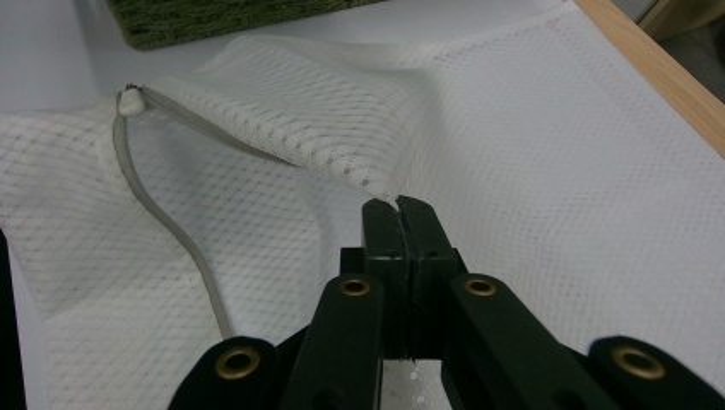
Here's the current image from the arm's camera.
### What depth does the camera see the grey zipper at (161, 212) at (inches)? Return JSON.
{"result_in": 8.4}

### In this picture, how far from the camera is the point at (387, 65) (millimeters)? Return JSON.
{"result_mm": 307}

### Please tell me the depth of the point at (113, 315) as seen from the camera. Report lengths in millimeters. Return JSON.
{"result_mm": 199}

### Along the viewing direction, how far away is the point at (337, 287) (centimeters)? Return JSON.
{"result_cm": 7.3}

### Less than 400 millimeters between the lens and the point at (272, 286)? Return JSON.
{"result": true}

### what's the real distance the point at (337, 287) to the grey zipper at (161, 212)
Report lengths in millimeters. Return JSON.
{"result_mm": 178}

